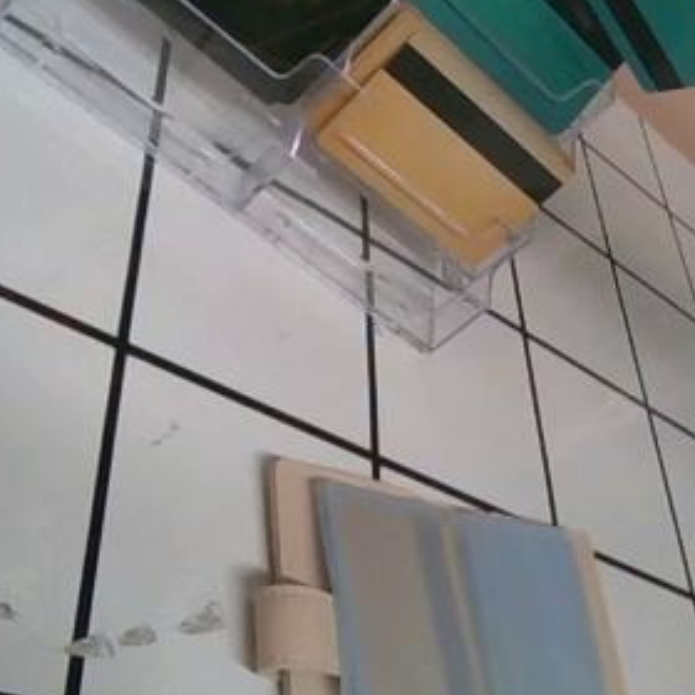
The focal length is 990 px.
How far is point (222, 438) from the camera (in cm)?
28.6
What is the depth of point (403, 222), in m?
0.40
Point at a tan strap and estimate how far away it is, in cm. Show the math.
Position in the image: (296, 621)
Edges: (296, 584), (296, 671)
Apparent size = 671 - 584 = 87 px
Real size ≈ 2.2 cm
Distance = focal length * real size / apparent size = 990 * 2.2 / 87 = 25.0 cm
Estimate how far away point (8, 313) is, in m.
0.25
